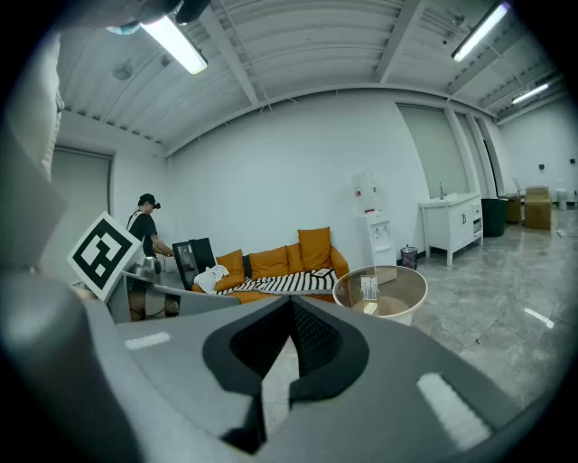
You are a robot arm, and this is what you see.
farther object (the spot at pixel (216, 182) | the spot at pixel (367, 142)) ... spot at pixel (216, 182)
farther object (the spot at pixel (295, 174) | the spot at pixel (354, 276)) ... spot at pixel (295, 174)
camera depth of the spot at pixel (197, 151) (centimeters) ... 185
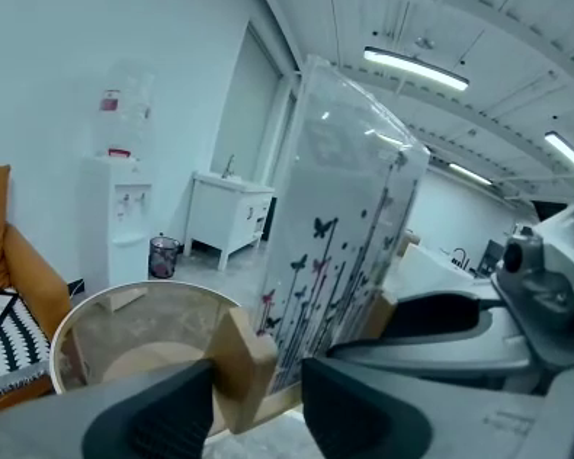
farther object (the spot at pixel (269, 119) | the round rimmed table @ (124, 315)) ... spot at pixel (269, 119)
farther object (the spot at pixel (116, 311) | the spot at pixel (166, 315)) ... spot at pixel (166, 315)
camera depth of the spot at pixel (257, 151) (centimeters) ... 313
